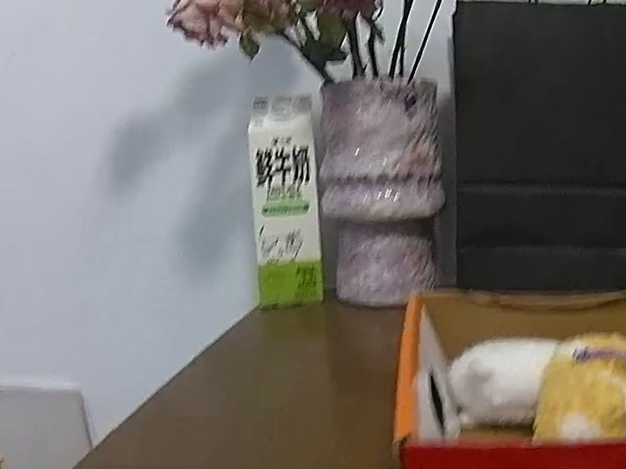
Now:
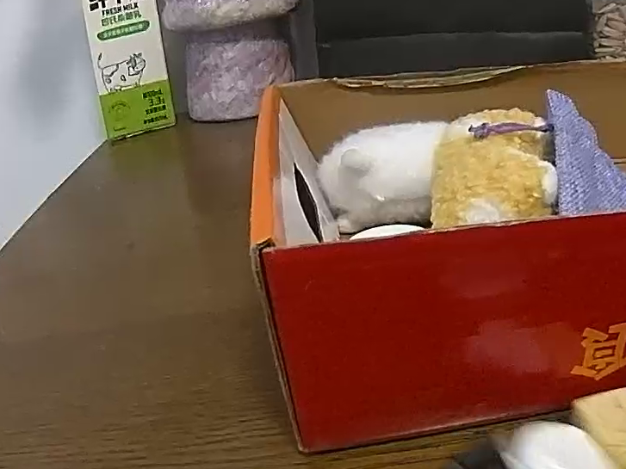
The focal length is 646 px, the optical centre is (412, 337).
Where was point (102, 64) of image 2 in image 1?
[263, 236]
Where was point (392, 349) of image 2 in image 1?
out of view
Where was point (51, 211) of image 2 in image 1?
[207, 363]
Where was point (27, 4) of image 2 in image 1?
[197, 165]
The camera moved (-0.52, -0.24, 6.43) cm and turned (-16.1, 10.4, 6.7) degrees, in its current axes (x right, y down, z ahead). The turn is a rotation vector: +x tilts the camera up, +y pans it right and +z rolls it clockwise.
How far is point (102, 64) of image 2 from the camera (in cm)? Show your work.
In image 1: (263, 236)
Lens distortion: too large to triangulate
Depth ~ 52.2 cm
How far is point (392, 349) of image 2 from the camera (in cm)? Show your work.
In image 1: out of view, so can't triangulate
Depth ~ 17.6 cm
